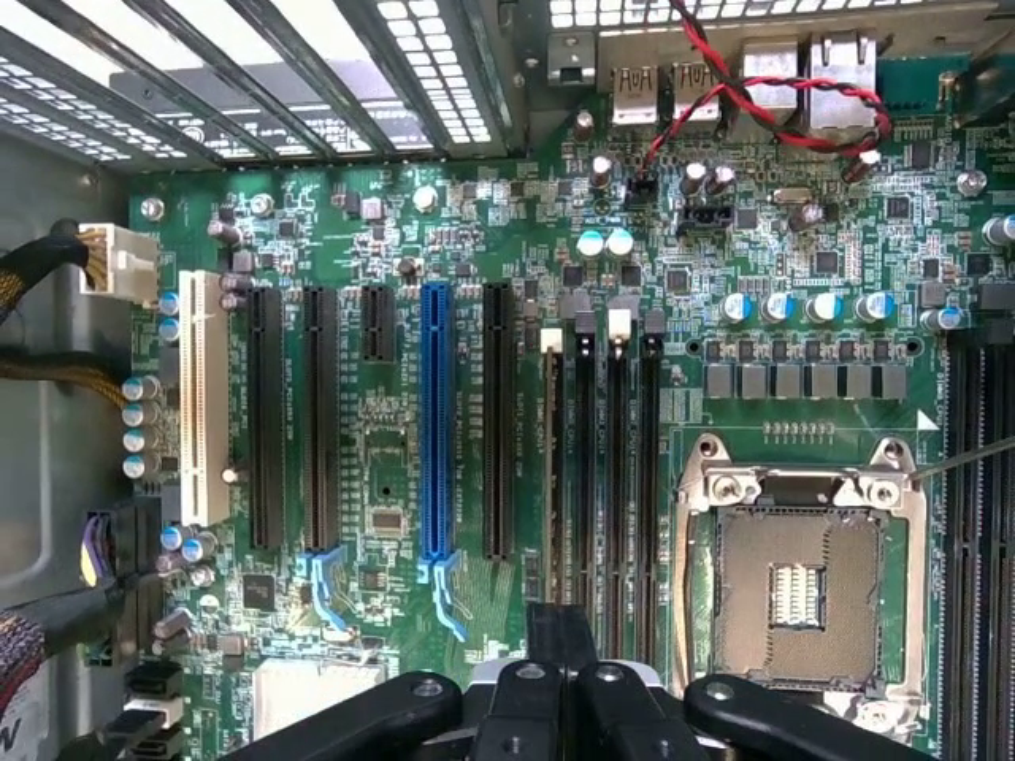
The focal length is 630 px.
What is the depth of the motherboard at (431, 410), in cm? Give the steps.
Real span ~ 27.7 cm
Edges: (124, 414), (974, 405)
Apparent span = sqrt((974 - 124)**2 + (414 - 405)**2) = 850 px
Distance = focal length * real span / apparent span = 630 * 27.7 / 850 = 20.5 cm
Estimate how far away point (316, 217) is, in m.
0.22
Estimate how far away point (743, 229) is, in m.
0.20
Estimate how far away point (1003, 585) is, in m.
0.19
